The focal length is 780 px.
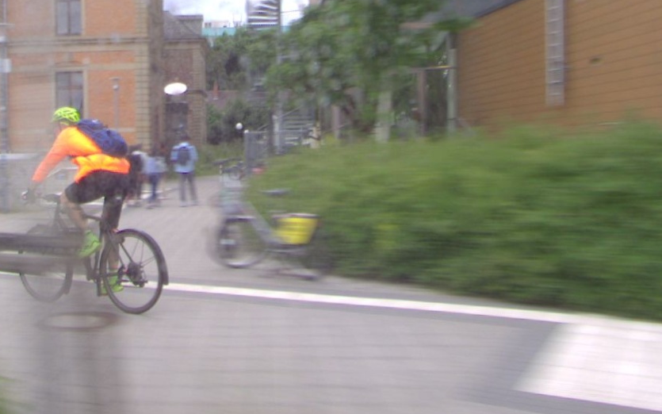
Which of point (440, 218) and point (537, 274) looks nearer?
point (537, 274)

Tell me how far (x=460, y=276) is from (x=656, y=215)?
64.6 inches

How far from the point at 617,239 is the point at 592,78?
12.4 m

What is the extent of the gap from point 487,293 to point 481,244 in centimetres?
43

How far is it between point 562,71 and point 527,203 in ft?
41.1

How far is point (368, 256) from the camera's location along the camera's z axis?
8543 mm

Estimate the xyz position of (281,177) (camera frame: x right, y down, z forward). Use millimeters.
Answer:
(-714, -406, 10988)

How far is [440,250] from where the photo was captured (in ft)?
26.3

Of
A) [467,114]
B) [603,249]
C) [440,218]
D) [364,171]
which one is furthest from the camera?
[467,114]

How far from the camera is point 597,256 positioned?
22.1 feet

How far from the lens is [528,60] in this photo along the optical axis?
21.5 meters

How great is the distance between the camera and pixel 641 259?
6717mm

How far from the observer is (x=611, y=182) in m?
7.18

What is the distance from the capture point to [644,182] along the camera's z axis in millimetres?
7297

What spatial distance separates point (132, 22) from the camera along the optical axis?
35342 mm

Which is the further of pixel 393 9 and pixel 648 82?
pixel 648 82

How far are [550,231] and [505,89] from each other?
642 inches

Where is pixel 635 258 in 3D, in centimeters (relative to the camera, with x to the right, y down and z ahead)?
(230, 37, 665)

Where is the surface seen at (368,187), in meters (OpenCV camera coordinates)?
(0.37, -0.21, 8.75)

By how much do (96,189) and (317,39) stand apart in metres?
14.5

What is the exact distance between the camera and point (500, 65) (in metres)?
23.2

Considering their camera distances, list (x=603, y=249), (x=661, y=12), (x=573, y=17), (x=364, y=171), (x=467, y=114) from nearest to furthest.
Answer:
(x=603, y=249)
(x=364, y=171)
(x=661, y=12)
(x=573, y=17)
(x=467, y=114)

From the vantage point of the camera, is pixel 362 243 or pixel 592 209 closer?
pixel 592 209
